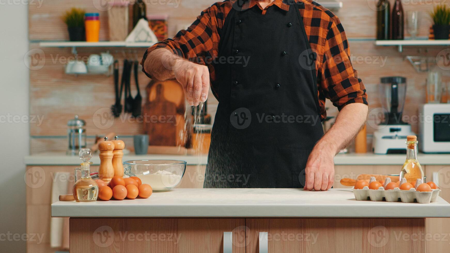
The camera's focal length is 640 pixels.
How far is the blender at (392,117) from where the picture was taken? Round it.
Roughly 394 cm from the viewpoint.
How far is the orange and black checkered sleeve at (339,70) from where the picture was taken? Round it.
Roughly 243 cm from the viewpoint.
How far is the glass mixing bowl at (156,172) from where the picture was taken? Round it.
Roughly 212 cm from the viewpoint.
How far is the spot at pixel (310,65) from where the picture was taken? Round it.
Roughly 245 cm from the viewpoint.
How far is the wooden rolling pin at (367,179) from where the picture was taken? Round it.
Roughly 216 cm from the viewpoint.
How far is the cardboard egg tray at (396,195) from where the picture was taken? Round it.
Roughly 193 cm from the viewpoint.
